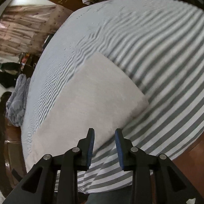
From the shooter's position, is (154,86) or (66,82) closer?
(154,86)

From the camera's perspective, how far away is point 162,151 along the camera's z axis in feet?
0.283

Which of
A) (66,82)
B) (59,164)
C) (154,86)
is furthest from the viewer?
(66,82)

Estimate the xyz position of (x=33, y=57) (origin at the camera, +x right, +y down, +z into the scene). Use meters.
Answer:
(-2.361, -1.568, 2.447)

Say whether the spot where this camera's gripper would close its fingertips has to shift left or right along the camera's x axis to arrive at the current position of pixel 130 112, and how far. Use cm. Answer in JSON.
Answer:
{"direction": "right", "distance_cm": 3.3}

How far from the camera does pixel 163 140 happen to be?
3.51 inches

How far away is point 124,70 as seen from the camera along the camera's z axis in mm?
144

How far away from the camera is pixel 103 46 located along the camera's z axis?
0.190 m

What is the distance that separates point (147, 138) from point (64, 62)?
0.338 metres

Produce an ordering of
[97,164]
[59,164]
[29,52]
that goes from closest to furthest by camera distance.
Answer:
[59,164], [97,164], [29,52]

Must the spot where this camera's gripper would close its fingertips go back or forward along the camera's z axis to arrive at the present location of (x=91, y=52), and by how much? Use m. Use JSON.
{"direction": "forward", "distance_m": 0.087}

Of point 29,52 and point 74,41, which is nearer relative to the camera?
point 74,41

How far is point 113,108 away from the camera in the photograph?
13.1 centimetres

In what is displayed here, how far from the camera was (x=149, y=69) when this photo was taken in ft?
0.388

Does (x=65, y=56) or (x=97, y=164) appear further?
(x=65, y=56)

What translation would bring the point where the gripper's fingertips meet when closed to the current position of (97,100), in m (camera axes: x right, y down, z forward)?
(-0.010, -0.045, 0.025)

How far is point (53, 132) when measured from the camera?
245 mm

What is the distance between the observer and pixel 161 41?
0.109m

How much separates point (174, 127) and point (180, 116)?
0.015m

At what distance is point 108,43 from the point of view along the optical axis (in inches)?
7.21

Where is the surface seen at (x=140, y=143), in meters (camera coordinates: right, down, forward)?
(0.049, 0.052, 0.107)

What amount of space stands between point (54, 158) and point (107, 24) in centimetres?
30.7

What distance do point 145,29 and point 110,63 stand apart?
0.337ft

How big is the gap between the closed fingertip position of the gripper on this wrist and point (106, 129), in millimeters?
7

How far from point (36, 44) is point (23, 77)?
1.946 meters

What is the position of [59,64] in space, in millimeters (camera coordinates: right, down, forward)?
(-172, -155, 346)

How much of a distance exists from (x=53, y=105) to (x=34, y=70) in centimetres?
132.5
